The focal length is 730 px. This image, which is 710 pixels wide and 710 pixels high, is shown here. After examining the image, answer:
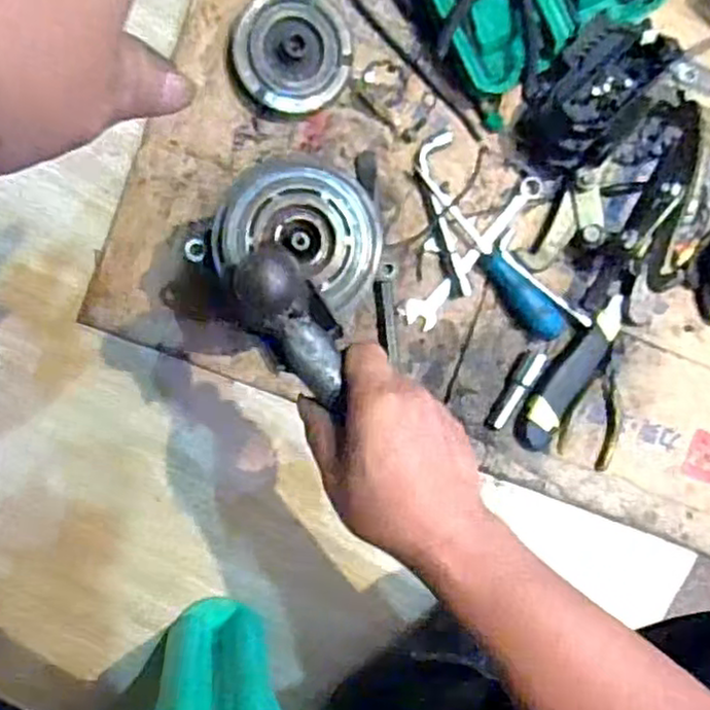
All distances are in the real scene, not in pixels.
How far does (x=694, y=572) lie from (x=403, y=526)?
0.516 meters

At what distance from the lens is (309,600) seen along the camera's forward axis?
26.72 inches

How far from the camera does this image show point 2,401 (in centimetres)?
61.7

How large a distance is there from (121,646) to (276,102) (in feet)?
1.651

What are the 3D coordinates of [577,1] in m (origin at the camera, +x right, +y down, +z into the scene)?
(0.196, -0.312, 0.699)

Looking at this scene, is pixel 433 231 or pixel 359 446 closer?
pixel 359 446

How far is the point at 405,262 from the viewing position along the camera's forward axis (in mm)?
679

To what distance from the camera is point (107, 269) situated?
63.6cm

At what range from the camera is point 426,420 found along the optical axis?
1.258ft

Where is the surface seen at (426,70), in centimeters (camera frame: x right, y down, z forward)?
(6.3, -25.5, 69.3)

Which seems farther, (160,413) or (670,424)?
(670,424)

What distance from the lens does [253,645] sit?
1.948 ft

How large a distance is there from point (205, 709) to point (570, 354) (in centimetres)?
44.7

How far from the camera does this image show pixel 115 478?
641mm

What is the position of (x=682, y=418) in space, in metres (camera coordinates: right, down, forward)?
(0.320, 0.064, 0.743)

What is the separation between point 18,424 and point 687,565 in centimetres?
66.0

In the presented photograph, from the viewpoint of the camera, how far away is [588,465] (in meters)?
0.715

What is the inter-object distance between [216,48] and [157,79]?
477mm

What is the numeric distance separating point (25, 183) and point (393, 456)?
17.81 inches

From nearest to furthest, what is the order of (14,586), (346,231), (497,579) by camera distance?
1. (497,579)
2. (346,231)
3. (14,586)

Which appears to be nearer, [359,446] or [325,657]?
[359,446]

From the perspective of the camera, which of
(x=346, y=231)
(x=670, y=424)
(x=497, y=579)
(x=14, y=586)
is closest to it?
(x=497, y=579)

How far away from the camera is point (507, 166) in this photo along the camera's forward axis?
705mm
